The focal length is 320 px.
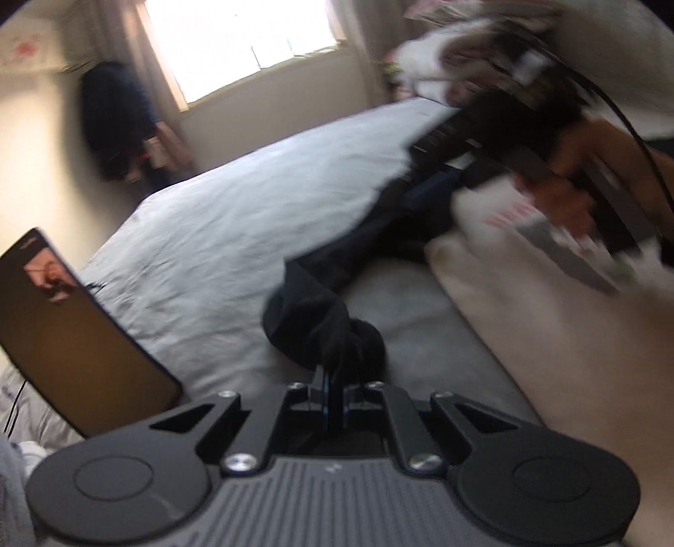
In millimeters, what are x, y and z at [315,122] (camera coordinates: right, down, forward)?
(-135, -1345, 2176)

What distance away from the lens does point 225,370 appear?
24.1cm

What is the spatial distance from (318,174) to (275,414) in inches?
23.74

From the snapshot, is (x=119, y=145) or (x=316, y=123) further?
(x=316, y=123)

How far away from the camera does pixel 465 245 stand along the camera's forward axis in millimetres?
258

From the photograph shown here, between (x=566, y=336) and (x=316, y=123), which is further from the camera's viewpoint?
(x=316, y=123)

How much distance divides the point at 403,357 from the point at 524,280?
11.1 centimetres

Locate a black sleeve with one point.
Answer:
(324, 324)

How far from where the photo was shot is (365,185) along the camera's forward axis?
1.551 feet

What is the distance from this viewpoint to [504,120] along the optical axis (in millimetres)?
159

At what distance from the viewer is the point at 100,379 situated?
6.17 inches

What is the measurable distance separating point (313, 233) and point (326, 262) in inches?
4.42

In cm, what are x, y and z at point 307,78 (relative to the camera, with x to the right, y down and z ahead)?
(-19.4, -166.3, 197.6)

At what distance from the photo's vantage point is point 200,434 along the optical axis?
0.069m

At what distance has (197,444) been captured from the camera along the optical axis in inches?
2.59

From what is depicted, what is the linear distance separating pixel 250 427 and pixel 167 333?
0.298 m

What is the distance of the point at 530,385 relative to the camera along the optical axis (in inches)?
5.78

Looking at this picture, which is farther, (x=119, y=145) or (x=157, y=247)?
(x=119, y=145)
